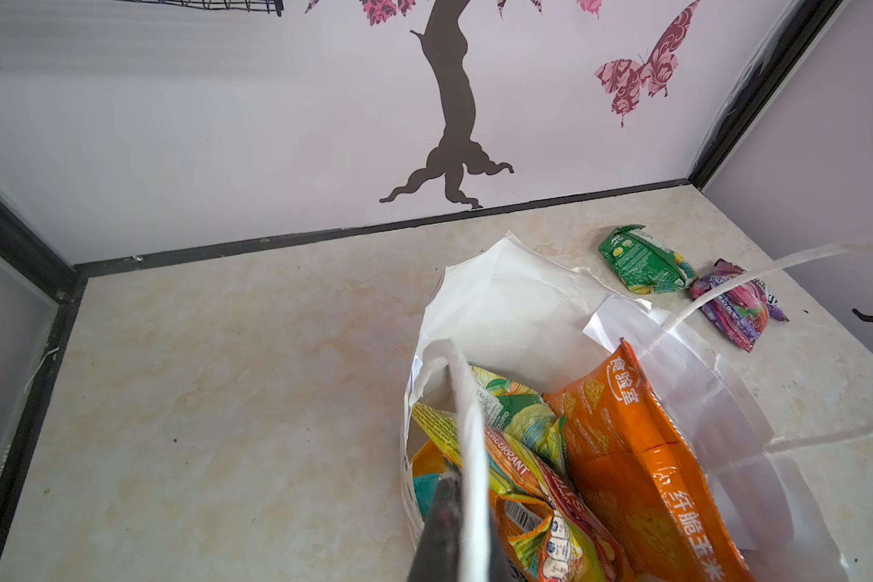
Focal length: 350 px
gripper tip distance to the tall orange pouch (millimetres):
162
